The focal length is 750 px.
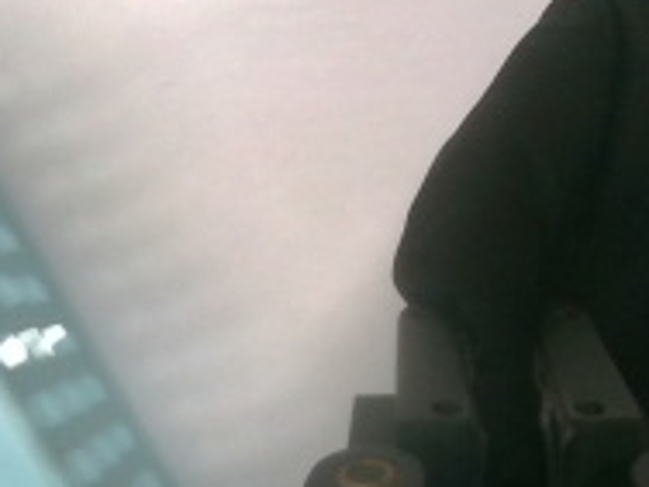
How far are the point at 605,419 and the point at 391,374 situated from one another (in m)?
0.154

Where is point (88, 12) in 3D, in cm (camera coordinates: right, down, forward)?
(-6.6, -6.5, 22.9)

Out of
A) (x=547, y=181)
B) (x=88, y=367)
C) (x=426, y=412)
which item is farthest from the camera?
(x=88, y=367)

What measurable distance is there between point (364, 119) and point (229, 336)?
0.077m

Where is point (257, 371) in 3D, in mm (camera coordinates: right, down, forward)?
(-20, 39, 227)

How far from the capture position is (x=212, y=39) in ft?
0.753

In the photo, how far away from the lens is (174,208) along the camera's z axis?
0.228 meters

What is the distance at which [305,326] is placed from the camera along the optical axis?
8.96 inches

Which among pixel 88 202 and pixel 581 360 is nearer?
pixel 581 360

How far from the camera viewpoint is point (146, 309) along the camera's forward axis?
8.95 inches

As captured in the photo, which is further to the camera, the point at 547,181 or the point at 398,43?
the point at 398,43

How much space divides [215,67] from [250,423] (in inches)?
4.16

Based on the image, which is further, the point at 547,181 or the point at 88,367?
the point at 88,367

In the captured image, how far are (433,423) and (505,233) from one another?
0.154ft

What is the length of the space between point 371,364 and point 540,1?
0.123 meters

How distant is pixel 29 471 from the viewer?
0.471 ft

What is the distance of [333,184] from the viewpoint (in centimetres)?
22.9

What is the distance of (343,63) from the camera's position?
0.230 m

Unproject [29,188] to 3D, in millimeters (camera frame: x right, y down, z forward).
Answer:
(-83, -15, 228)

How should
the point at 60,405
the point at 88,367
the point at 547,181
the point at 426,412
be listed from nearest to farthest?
1. the point at 426,412
2. the point at 547,181
3. the point at 60,405
4. the point at 88,367

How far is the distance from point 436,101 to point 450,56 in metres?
0.014

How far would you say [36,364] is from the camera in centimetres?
17.3

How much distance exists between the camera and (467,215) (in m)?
0.116
